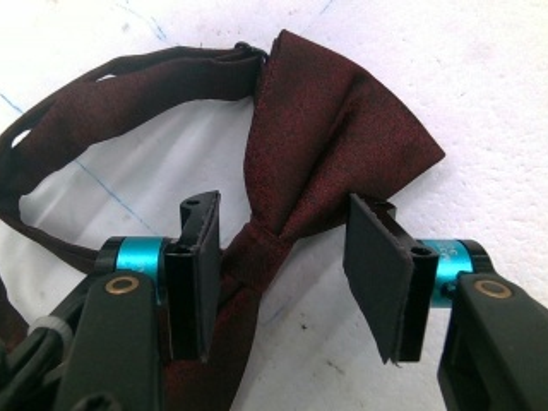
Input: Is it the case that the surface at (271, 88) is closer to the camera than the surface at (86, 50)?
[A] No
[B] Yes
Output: B
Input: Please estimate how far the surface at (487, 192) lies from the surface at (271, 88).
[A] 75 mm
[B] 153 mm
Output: A
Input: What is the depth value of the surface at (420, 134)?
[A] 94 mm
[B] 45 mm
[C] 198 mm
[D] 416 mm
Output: A
